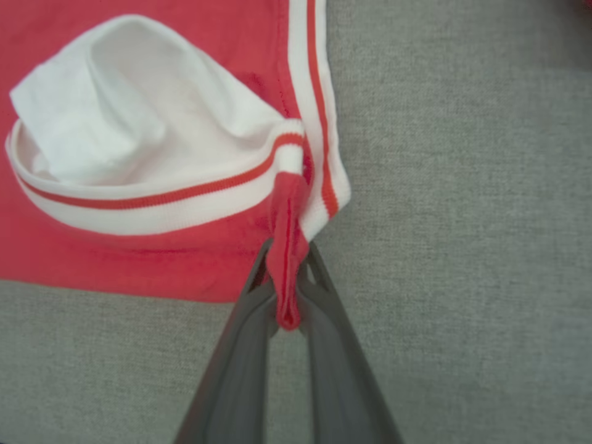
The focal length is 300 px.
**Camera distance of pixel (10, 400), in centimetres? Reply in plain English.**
It's roughly 13.1 centimeters from the lens.

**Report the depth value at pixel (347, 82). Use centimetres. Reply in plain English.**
Depth: 12.7 centimeters.

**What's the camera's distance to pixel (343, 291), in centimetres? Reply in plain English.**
Around 11.5 centimeters.

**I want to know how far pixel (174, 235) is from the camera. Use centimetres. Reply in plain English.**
It's roughly 10.3 centimeters from the lens.

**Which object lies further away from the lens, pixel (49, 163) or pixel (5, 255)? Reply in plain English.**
I think pixel (5, 255).

